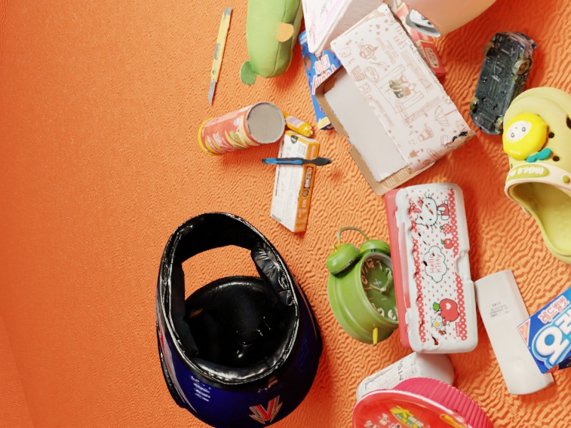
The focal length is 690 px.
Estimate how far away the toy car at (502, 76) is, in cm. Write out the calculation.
Opposite edges: (515, 31), (488, 134)
Actual span parallel to the image plane ≈ 11.9 cm
Span in pixels = √((515 − 488)² + (134 − 31)²) = 106 px
Distance from the camera = focal length × actual span ÷ span in pixels = 690 × 11.9 ÷ 106 = 77.5 cm
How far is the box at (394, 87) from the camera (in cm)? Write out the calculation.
Opposite edges: (339, 35), (428, 168)
Actual span parallel to the image plane ≈ 19.6 cm
Span in pixels = √((428 − 339)² + (168 − 35)²) = 160 px
Distance from the camera = focal length × actual span ÷ span in pixels = 690 × 19.6 ÷ 160 = 84.5 cm
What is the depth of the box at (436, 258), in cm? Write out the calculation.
Opposite edges: (422, 184), (442, 353)
Actual span parallel to the image plane ≈ 20.8 cm
Span in pixels = √((442 − 422)² + (353 − 184)²) = 170 px
Distance from the camera = focal length × actual span ÷ span in pixels = 690 × 20.8 ÷ 170 = 84.4 cm
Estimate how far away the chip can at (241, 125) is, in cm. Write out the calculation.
Opposite edges: (198, 138), (284, 119)
Actual span parallel to the image plane ≈ 15.2 cm
Span in pixels = √((284 − 198)² + (138 − 119)²) = 88 px
Distance from the camera = focal length × actual span ÷ span in pixels = 690 × 15.2 ÷ 88 = 119.2 cm
